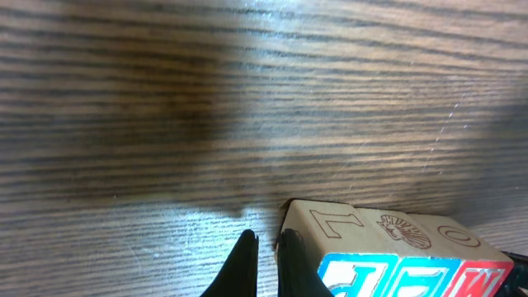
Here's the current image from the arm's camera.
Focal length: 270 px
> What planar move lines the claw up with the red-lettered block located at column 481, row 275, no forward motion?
Right by 8.6 centimetres and down by 1.9 centimetres
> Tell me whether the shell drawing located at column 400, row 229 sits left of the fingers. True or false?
False
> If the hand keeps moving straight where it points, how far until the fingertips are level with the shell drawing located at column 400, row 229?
1.2 centimetres
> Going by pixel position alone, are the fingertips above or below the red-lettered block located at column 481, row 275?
Above
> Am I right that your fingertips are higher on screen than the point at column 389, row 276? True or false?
True
